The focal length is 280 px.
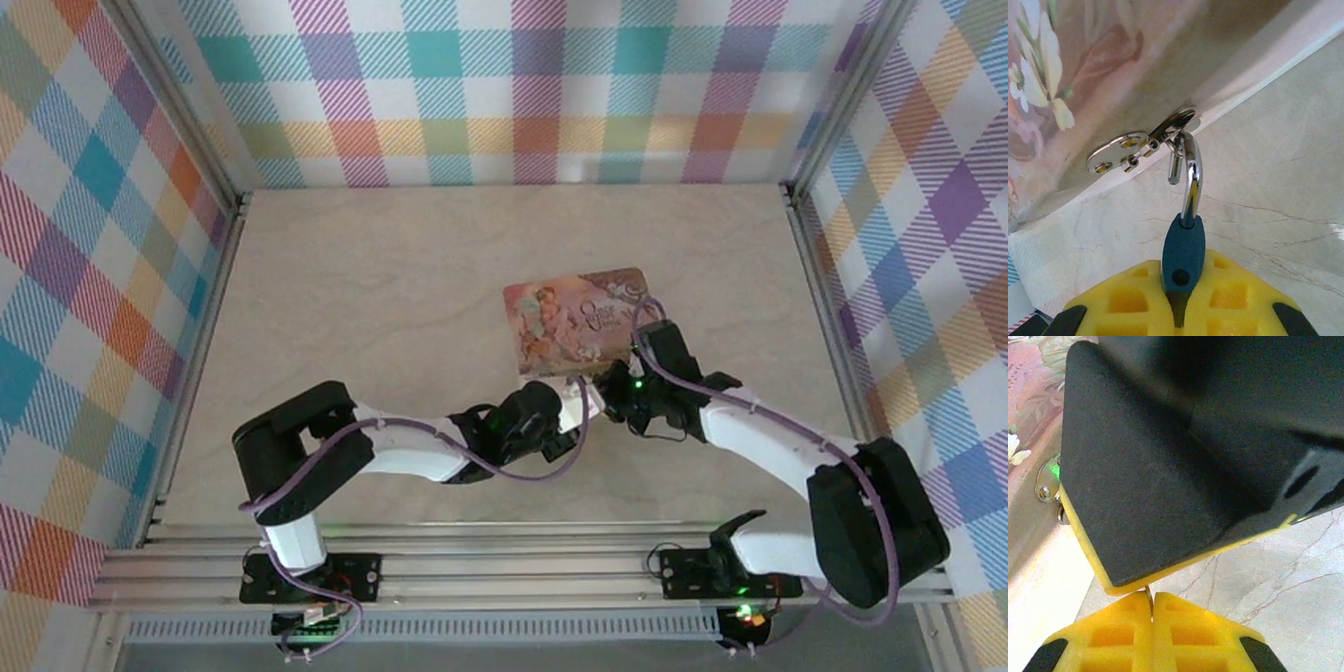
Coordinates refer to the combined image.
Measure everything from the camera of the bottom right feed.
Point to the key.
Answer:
(1149, 593)

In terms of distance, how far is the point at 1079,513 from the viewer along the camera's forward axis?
65 millimetres

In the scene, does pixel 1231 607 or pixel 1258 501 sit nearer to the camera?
pixel 1258 501

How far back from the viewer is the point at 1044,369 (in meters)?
0.140

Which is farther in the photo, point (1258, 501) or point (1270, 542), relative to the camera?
point (1270, 542)

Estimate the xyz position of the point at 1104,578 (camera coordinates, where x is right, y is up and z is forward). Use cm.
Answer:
(-1.6, -1.6, 6.0)

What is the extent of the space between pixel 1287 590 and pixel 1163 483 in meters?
0.128

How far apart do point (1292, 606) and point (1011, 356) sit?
0.203 m

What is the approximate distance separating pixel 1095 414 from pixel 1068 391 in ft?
0.047

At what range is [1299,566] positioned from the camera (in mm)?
151

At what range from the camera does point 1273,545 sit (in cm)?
15.9

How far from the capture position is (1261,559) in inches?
6.13

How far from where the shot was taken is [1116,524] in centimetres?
5.4

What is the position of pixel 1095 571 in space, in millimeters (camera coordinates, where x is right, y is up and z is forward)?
(-19, -16, 62)

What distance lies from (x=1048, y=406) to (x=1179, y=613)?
0.109 metres

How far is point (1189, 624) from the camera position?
2.82 inches

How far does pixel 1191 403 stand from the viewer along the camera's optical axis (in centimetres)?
4.4

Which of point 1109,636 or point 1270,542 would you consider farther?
point 1270,542
